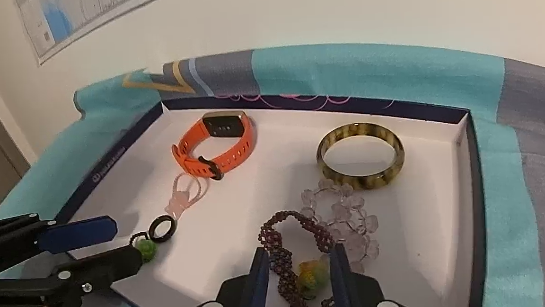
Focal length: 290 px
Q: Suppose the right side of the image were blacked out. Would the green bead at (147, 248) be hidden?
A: No
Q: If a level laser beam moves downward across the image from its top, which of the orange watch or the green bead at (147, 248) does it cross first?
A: The orange watch
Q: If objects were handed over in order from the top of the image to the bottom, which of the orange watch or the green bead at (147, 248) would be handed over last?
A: The green bead
